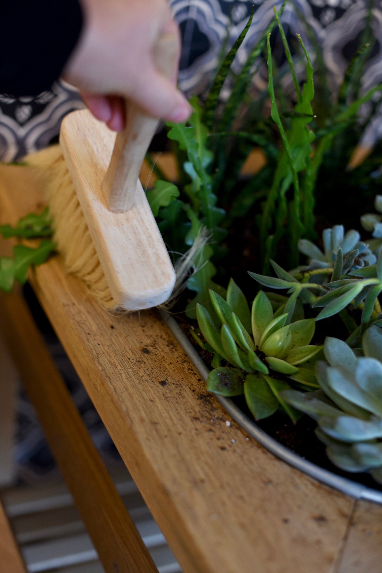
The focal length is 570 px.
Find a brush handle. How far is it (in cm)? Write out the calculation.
Position in the image: (136, 137)
Edges: (111, 211), (171, 34)
Size in the image = √((171 - 111)² + (211 - 34)²) = 187 px
Physical size ≈ 10.8 cm
Depth = focal length × physical size / size in the image = 570 × 10.8 / 187 = 32.9 cm
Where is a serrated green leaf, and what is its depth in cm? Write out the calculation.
Position in the image: (223, 76)
Edges: (205, 122), (253, 6)
Size in the image = √((253 - 205)² + (122 - 6)²) = 126 px
Physical size ≈ 9.4 cm
Depth = focal length × physical size / size in the image = 570 × 9.4 / 126 = 42.5 cm
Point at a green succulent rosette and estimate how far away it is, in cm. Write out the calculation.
Position in the image: (257, 351)
Edges: (209, 292), (298, 416)
Size in the image = √((298 - 209)² + (416 - 292)²) = 153 px
Physical size ≈ 9.9 cm
Depth = focal length × physical size / size in the image = 570 × 9.9 / 153 = 36.9 cm
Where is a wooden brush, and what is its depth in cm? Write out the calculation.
Position in the image: (108, 204)
Edges: (115, 312), (161, 39)
Size in the image = √((161 - 115)² + (312 - 39)²) = 277 px
Physical size ≈ 17.9 cm
Depth = focal length × physical size / size in the image = 570 × 17.9 / 277 = 36.8 cm
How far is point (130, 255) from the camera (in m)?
0.35
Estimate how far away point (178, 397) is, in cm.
35.7
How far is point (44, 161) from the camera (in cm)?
46.0
